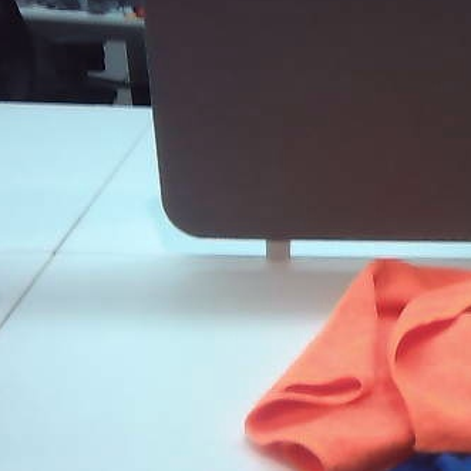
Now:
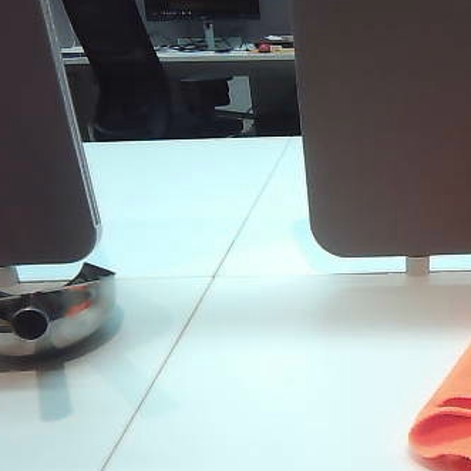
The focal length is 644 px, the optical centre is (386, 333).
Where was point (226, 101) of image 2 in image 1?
[101, 67]
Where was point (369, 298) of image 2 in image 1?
[223, 281]
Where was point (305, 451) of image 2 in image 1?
[134, 440]
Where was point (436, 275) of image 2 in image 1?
[297, 260]
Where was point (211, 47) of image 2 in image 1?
[84, 7]
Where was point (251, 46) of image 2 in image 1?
[129, 10]
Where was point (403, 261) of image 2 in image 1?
[263, 244]
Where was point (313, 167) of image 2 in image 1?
[165, 142]
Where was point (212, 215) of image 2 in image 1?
[61, 187]
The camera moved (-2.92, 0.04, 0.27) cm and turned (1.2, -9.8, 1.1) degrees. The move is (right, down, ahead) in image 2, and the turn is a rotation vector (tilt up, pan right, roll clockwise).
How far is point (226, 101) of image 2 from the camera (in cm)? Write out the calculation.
Same point in image 1: (101, 67)
Lens distortion: small
Corrected for the turn = (101, 67) rotated by (-1.2, 9.8, -1.1) degrees = (222, 102)
Shift in x = 222 - 226 = -4 px, too small to triangulate
Depth ≈ 345.7 cm
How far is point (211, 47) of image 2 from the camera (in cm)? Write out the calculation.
Same point in image 1: (84, 7)
Lens distortion: small
Corrected for the turn = (84, 7) rotated by (-1.2, 9.8, -1.1) degrees = (206, 48)
Shift in x = 206 - 211 = -5 px, too small to triangulate
Depth ≈ 350.4 cm
